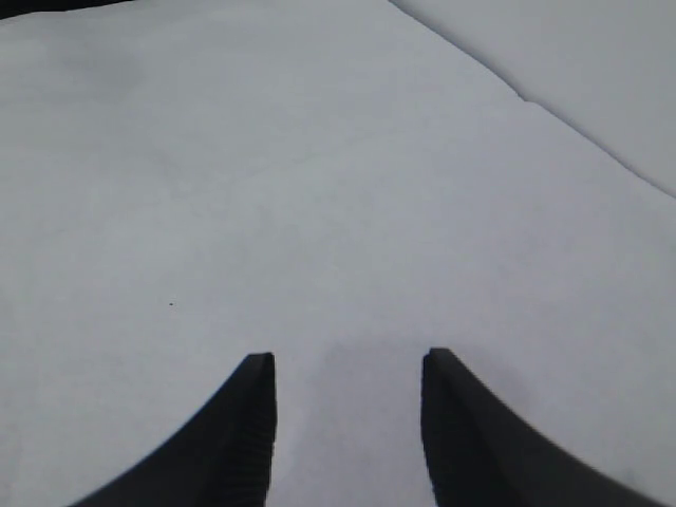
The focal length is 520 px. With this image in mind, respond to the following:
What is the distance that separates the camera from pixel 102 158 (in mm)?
340

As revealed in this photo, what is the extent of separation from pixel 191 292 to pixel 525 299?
173 mm

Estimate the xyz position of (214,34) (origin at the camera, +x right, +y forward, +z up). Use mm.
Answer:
(-112, 459, 171)

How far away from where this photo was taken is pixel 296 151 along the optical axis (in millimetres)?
351

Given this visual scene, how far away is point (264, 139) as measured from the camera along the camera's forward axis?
35.9cm

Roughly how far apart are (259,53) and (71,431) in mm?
322

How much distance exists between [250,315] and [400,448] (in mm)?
95

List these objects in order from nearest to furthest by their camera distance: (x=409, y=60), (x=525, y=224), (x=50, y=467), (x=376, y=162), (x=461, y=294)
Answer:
(x=50, y=467) → (x=461, y=294) → (x=525, y=224) → (x=376, y=162) → (x=409, y=60)

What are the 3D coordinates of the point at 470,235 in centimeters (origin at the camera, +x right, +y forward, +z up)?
(7.4, 30.4, -0.3)

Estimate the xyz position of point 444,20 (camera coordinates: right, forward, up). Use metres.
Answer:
(0.086, 0.448, 0.179)

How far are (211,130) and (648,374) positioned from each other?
29.6cm

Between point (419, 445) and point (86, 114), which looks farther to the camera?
point (86, 114)

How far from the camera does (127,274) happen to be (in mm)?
277

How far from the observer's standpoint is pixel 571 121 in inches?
13.88

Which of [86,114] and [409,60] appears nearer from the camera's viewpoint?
[86,114]

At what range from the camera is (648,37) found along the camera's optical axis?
0.281 m

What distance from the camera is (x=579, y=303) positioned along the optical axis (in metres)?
0.272

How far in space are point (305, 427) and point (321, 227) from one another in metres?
0.118

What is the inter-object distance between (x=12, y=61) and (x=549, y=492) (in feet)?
1.588

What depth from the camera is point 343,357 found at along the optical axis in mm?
247

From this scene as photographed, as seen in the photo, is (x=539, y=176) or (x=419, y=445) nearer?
(x=419, y=445)

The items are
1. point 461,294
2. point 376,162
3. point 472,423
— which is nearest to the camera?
point 472,423

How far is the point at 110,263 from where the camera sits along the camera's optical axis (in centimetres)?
28.1
